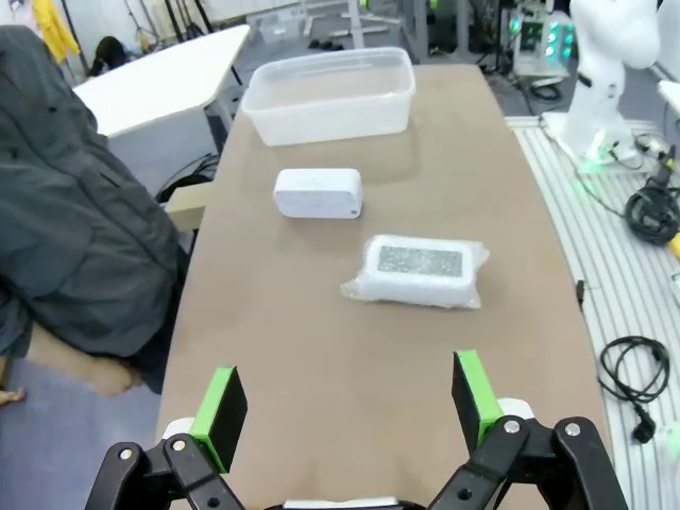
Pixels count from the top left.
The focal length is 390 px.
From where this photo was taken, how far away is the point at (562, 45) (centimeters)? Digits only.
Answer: 210.6
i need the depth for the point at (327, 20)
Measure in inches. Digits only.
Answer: 130.1
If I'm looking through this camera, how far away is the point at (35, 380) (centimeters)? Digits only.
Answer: 156.3
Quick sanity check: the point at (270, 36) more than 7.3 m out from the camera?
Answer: no
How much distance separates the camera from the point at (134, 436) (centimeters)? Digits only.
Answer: 137.5
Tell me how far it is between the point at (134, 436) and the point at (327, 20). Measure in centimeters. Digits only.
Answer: 374.5
